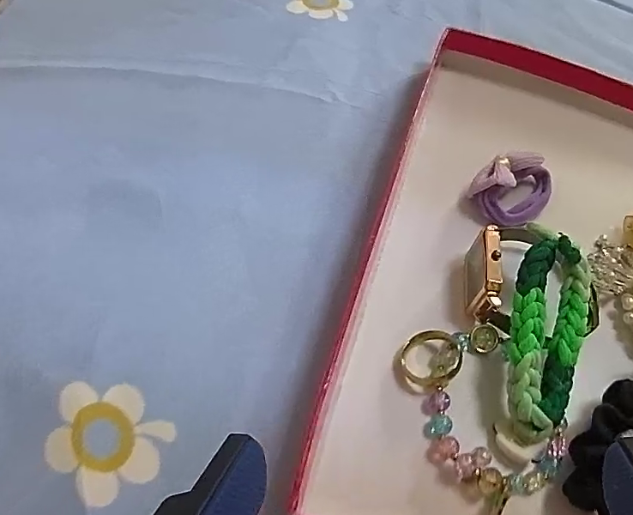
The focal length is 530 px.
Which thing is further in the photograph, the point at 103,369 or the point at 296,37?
the point at 296,37

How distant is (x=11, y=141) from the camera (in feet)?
0.874

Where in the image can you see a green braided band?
(545, 330)

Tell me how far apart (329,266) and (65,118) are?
0.599 feet

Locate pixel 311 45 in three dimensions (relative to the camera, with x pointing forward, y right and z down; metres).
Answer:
(0.316, -0.008, -0.132)

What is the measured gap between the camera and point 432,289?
21.8 centimetres

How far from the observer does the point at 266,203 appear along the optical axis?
24.1 cm

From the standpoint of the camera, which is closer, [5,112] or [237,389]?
[237,389]

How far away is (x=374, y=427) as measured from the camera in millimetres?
182

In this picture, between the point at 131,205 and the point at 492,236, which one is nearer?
the point at 492,236

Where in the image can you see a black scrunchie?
(595,451)

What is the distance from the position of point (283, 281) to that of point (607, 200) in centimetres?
17.9

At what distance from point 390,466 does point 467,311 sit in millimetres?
72

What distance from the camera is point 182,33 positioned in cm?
32.2

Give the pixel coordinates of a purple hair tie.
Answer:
[512, 186]

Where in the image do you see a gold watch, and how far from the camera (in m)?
(484, 272), 0.200 m

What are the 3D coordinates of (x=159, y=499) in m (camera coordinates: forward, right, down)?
(0.164, -0.057, 0.080)

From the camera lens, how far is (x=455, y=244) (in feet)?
0.764

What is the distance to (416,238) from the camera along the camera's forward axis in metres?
0.234

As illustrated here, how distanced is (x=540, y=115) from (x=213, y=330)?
0.737 ft

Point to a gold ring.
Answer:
(405, 373)

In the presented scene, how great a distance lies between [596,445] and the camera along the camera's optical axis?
0.159m
